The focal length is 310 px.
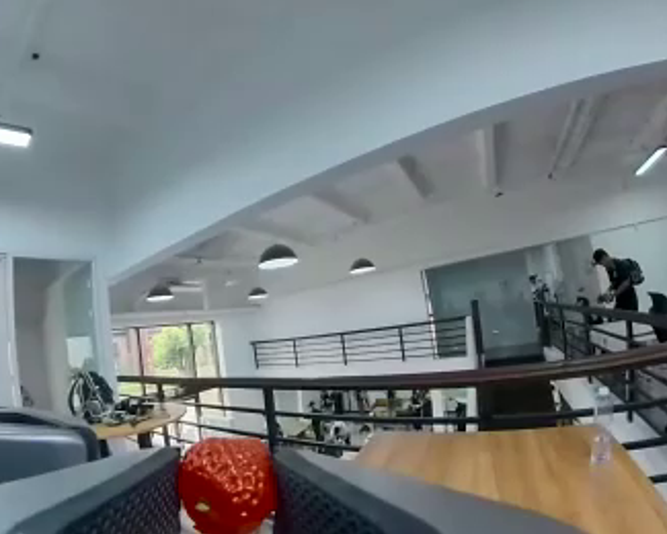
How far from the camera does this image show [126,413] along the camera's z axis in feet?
4.89

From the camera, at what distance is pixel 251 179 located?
1661 mm

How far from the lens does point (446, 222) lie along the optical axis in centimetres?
581.6

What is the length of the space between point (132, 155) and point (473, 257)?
17.751ft

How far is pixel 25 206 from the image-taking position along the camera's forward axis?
5.810ft

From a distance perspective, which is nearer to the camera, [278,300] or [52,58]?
[52,58]

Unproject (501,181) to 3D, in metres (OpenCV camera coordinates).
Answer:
(2.901, -1.453, 5.364)

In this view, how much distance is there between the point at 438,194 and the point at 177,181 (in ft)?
15.58

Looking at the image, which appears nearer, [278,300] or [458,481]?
[458,481]

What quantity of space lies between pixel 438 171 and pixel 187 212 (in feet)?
13.46

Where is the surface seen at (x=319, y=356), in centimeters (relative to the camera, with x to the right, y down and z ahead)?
(-25.0, 186.3, 643.6)

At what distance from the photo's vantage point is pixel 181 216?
6.347 feet

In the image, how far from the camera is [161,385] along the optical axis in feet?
6.75

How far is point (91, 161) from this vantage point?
231.5 centimetres

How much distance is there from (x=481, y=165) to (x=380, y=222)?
6.851 feet

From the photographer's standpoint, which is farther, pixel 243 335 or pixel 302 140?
pixel 243 335

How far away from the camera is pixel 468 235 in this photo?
5.68m
